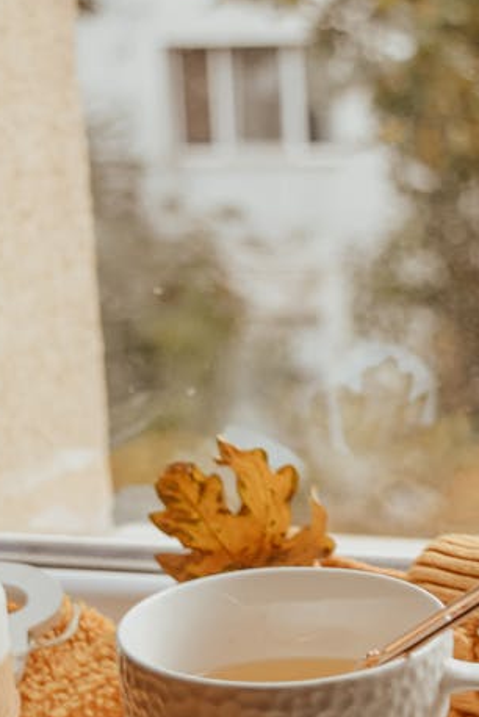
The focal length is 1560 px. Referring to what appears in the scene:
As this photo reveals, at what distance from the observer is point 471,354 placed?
3.23 ft

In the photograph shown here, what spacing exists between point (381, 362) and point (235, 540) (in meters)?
0.26

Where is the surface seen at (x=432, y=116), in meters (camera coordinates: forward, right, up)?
(1.01, 0.13, 0.16)

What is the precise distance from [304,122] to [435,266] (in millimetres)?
141

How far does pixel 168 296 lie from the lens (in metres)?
1.10

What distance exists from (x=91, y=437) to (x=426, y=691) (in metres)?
0.55

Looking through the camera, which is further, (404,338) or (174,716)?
(404,338)

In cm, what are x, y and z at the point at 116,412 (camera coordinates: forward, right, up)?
(111, -9, -4)

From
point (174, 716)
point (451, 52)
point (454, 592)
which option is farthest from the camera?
point (451, 52)

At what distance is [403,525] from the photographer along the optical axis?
3.33ft

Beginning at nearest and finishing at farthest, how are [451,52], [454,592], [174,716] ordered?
[174,716] → [454,592] → [451,52]

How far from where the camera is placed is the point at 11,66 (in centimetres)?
111

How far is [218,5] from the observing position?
1.07 metres

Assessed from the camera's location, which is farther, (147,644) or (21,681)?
(21,681)

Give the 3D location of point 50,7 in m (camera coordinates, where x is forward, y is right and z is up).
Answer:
(1.10, -0.13, 0.24)

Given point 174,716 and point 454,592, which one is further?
point 454,592

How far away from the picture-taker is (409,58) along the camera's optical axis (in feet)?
3.33

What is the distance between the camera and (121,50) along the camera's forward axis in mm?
1102

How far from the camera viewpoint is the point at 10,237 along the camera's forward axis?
113cm

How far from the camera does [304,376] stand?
3.49 ft

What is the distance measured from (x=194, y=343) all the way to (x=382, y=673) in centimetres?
52

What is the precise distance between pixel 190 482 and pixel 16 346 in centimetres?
37

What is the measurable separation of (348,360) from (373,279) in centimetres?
6
